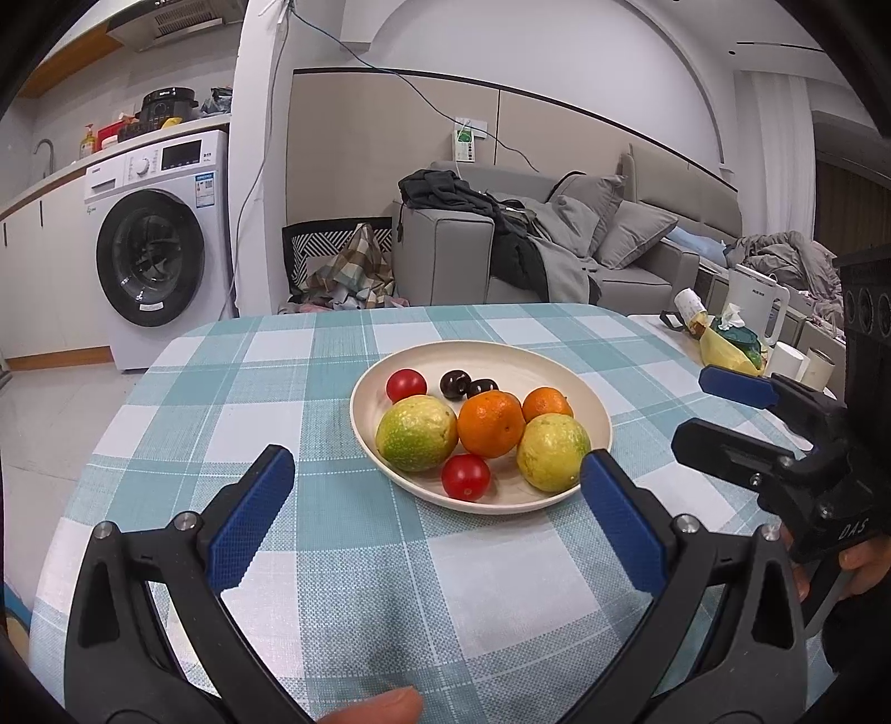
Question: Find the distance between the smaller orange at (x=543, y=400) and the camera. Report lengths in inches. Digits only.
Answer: 9.1

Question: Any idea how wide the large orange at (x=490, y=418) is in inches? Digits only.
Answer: 1.6

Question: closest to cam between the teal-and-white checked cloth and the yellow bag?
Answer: teal-and-white checked cloth

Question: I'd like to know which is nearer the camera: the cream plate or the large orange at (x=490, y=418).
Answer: large orange

